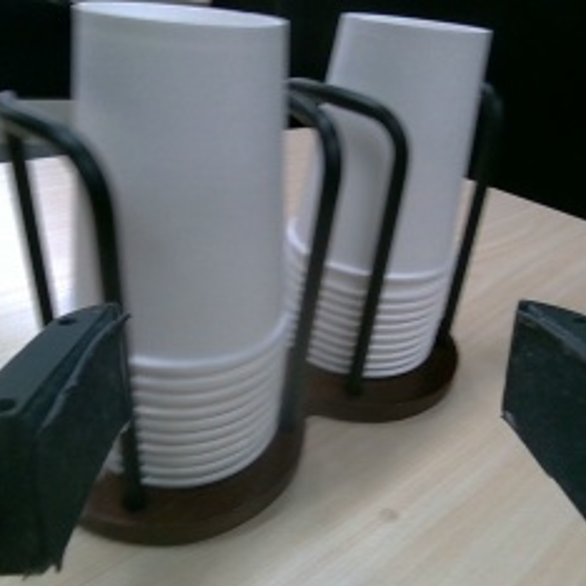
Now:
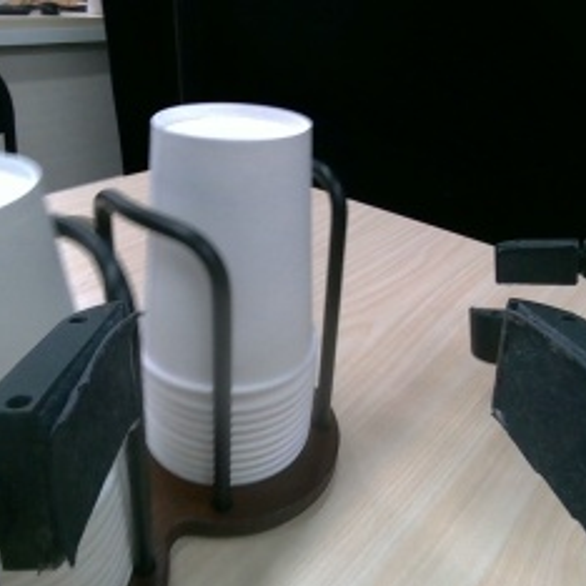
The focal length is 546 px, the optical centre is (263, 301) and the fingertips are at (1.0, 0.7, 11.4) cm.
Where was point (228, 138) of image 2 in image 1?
[420, 26]
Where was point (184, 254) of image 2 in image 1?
[369, 132]
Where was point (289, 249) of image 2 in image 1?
[456, 143]
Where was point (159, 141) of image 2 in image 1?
[350, 29]
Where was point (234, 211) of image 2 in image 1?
[416, 94]
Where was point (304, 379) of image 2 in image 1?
[443, 283]
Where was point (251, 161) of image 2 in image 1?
[438, 50]
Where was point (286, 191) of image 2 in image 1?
[463, 85]
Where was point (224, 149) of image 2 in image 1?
[415, 36]
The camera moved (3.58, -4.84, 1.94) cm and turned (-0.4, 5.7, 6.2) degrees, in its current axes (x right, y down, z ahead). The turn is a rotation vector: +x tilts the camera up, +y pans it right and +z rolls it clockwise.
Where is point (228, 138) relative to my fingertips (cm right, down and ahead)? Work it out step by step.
Same point in image 1: (420, 26)
Lens distortion: small
Corrected for the turn = (420, 26) rotated by (0.4, -5.7, -6.2) degrees = (333, 15)
Disparity in y = 15 - 138 = -123 px
Pixels from centre = 15 - 301 = -286 px
Depth = (focal length · move down - pixels from centre · move ahead) / disparity = (546 · (-4.84) - (-286) · 1.94) / (-123) = (-2642.64 - (-554.84)) / (-123) = -2087.8 / (-123) = 17.0 cm
Right of the camera = (x - centre x) · depth / focal length = (228 - 263) · 17.0 / 546 = -1.1 cm
Down from the camera = (y - centre y) · depth / focal length = (138 - 301) · 17.0 / 546 = -5.1 cm
Offset = (right, down, depth) - fingertips = (-1.1, -5.1, 17.0) - (1.0, 0.7, 11.4) = (-2.1, -5.8, 5.6) cm
Would the fingertips close on that exact spot? no
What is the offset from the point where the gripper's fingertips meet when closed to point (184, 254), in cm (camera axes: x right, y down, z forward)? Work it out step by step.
Same point in image 1: (369, 132)
Lens distortion: small
Corrected for the turn = (369, 132) rotated by (0.4, -5.7, -6.2) degrees = (295, 123)
Disparity in y = 123 - 254 = -131 px
Pixels from centre = 123 - 301 = -178 px
Depth = (focal length · move down - pixels from centre · move ahead) / disparity = (546 · (-4.84) - (-178) · 1.94) / (-131) = (-2642.64 - (-345.32)) / (-131) = -2297.32 / (-131) = 17.5 cm
Right of the camera = (x - centre x) · depth / focal length = (184 - 263) · 17.5 / 546 = -2.5 cm
Down from the camera = (y - centre y) · depth / focal length = (254 - 301) · 17.5 / 546 = -1.5 cm
Offset = (right, down, depth) - fingertips = (-2.5, -1.5, 17.5) - (1.0, 0.7, 11.4) = (-3.5, -2.2, 6.1) cm
Would the fingertips close on that exact spot? no
